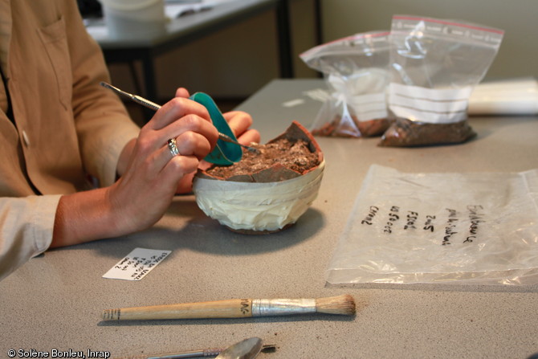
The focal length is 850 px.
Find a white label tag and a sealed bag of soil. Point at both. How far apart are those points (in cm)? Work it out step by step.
White label tag: pixel (429, 103), depth: about 102.9 cm
Sealed bag of soil: pixel (434, 78), depth: about 104.5 cm
Offset across the image: about 3.4 cm
Depth offset = 104.5 - 102.9 = 1.6 cm
Distance = sqrt(offset across the image^2 + depth offset^2) = sqrt(3.4^2 + 1.6^2) = 3.8 cm
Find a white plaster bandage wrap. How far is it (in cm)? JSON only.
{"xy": [257, 200], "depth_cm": 77.5}
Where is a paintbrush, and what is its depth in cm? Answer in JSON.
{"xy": [236, 309], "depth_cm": 69.0}
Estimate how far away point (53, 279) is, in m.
0.769
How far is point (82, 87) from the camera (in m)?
1.059
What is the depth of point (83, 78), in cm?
105.5
